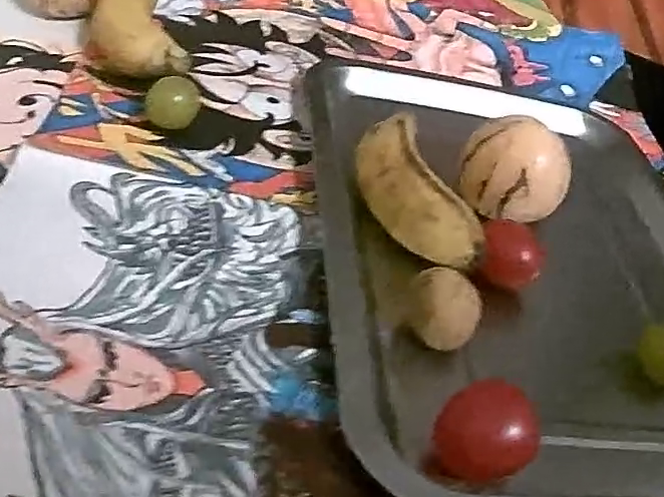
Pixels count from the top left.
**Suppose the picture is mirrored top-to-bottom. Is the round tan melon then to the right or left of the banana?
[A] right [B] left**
[A] right

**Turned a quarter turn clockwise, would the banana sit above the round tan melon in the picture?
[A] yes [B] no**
[A] yes

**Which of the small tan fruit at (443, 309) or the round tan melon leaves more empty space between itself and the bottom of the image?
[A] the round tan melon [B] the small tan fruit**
[A] the round tan melon

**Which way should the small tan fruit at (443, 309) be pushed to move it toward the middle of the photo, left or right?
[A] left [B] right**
[A] left

